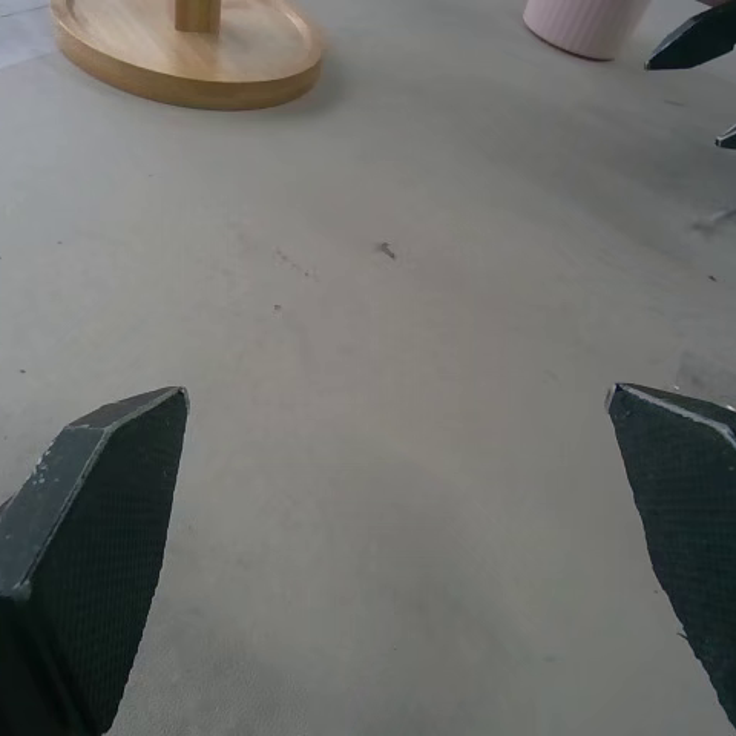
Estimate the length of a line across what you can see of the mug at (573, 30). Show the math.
Real size: about 6.2 cm
Opposite edges: (531, 30), (632, 30)
Size in the image = 632 - 531 = 101 px
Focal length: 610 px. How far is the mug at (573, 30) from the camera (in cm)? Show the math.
Distance from the camera = focal length * real size / size in the image = 610 * 6.2 / 101 = 37.4 cm
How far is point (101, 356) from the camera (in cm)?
15.4
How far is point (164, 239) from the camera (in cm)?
18.7
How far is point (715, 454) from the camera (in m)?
0.075
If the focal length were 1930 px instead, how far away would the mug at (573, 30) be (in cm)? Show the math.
Distance from the camera = focal length * real size / size in the image = 1930 * 6.2 / 101 = 118.5 cm
